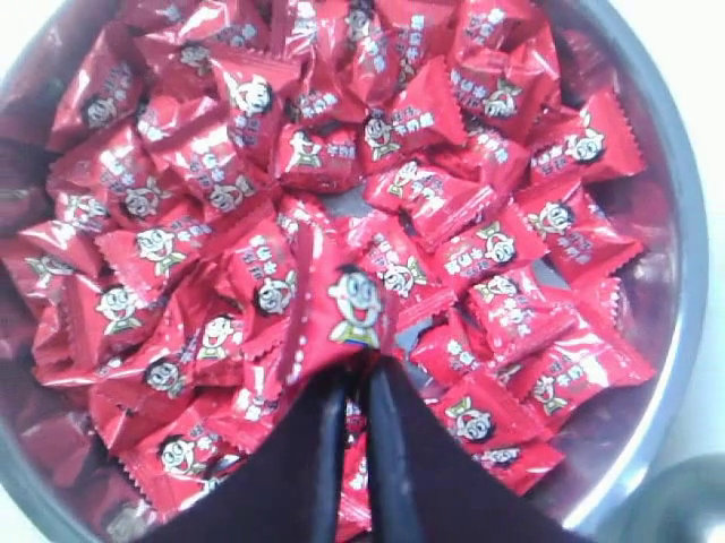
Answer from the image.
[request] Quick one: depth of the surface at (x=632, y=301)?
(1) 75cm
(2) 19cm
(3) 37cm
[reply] 2
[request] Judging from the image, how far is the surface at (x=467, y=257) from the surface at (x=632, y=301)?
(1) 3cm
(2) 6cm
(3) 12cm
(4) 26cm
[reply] 2
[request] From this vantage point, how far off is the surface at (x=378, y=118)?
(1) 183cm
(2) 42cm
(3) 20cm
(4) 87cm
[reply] 3
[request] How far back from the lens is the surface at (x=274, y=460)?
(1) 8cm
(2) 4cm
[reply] 1
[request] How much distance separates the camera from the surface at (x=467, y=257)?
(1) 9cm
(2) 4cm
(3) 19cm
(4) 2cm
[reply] 3
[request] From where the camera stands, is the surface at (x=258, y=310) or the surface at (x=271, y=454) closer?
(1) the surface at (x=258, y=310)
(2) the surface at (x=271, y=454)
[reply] 2
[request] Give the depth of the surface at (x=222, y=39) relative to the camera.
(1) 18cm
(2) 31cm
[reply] 1
